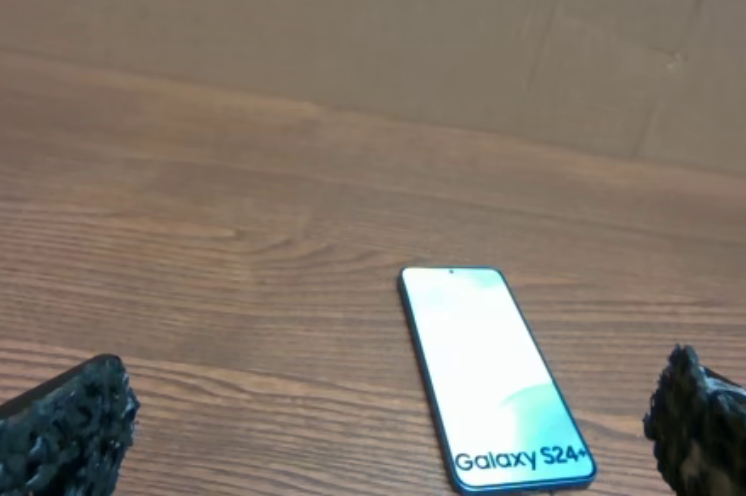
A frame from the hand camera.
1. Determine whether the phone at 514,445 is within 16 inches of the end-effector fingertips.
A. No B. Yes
B.
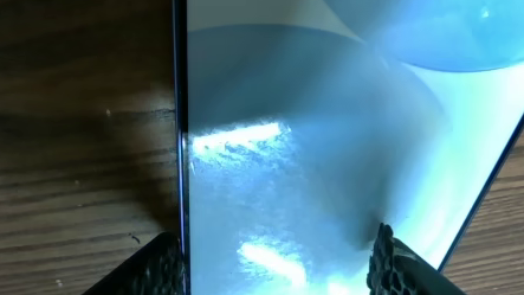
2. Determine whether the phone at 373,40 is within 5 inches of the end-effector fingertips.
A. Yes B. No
A.
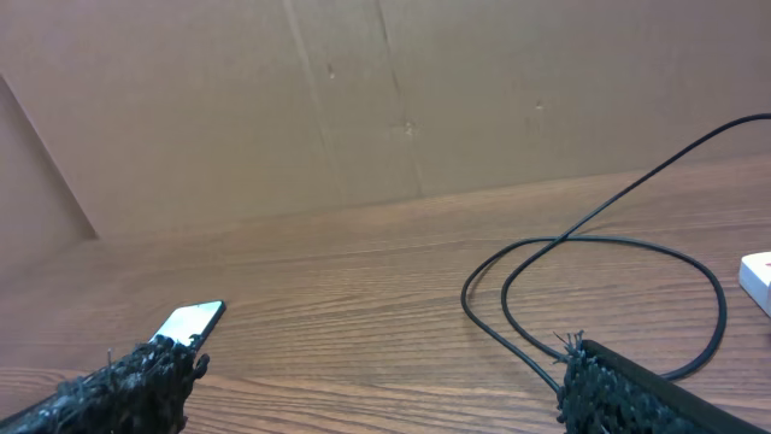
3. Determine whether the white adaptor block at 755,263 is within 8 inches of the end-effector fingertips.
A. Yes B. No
B.
